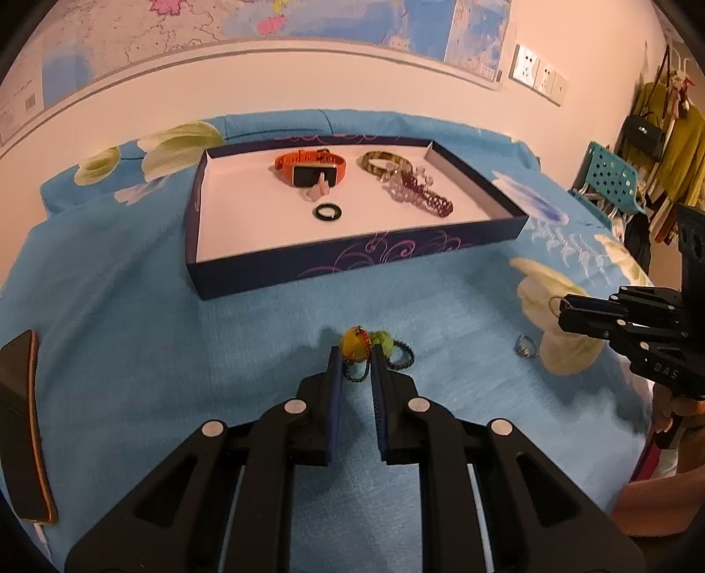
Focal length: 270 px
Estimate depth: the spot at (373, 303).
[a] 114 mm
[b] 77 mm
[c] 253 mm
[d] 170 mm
[d]
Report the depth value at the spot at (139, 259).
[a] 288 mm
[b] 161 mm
[b]
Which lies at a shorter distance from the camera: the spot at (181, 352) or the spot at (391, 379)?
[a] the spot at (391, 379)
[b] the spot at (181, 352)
[a]
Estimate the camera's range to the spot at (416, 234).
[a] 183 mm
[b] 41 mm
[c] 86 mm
[a]
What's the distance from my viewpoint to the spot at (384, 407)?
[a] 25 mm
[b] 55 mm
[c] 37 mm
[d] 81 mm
[d]
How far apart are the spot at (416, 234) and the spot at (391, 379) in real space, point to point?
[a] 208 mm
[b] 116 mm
[b]
